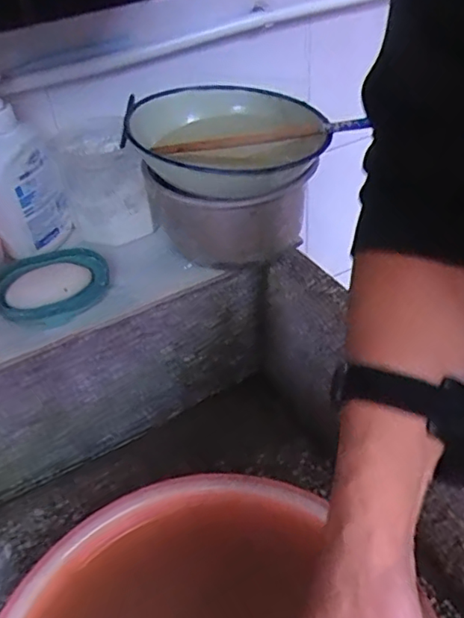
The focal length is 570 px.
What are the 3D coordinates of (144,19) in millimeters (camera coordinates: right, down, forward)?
(-93, -306, 595)

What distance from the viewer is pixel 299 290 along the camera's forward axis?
0.594 m

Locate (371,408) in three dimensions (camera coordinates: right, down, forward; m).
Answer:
(0.075, 0.053, 0.305)

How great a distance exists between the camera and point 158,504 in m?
0.520

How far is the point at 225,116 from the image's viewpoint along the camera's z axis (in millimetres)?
590

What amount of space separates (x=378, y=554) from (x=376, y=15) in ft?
2.332

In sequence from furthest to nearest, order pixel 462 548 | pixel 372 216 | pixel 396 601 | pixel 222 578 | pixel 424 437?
1. pixel 222 578
2. pixel 462 548
3. pixel 372 216
4. pixel 424 437
5. pixel 396 601

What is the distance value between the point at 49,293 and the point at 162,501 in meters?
0.224

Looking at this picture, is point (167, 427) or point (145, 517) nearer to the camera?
point (145, 517)

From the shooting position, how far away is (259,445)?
679 mm

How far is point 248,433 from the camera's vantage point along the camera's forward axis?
27.25 inches

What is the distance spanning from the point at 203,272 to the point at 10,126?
9.10 inches

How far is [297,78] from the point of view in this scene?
0.737 m

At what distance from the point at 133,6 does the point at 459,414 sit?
1.651ft

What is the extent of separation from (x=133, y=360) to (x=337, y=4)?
0.517 meters

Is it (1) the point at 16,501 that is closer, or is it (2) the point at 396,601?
(2) the point at 396,601

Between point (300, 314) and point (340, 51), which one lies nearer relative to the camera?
point (300, 314)

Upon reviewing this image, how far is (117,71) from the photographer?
598 millimetres

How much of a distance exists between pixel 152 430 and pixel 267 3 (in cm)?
52.3

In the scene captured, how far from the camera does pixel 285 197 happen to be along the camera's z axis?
0.531 meters

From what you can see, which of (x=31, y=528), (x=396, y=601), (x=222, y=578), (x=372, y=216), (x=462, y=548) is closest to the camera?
(x=396, y=601)

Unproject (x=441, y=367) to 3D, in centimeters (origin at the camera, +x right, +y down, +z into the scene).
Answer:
(11.7, 3.3, 31.6)

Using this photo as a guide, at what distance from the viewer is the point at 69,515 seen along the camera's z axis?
63.0 cm
